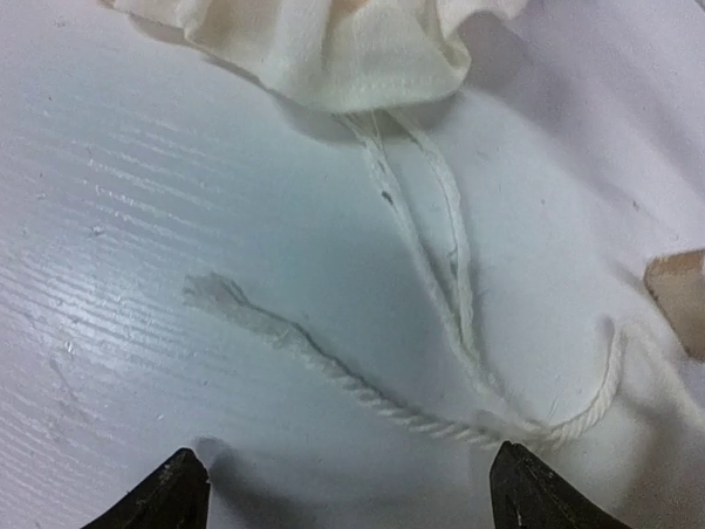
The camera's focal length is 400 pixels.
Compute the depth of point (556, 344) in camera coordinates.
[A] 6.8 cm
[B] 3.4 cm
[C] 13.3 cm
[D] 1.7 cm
[C] 13.3 cm
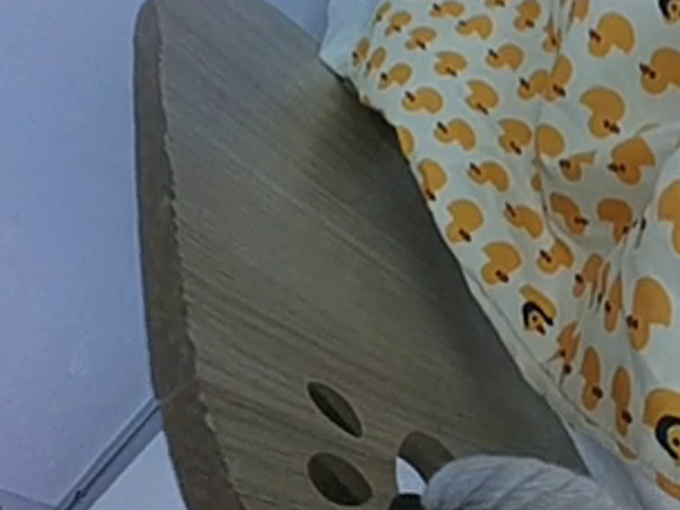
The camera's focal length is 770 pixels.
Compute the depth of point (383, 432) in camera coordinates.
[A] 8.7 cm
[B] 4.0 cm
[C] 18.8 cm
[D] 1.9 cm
[C] 18.8 cm
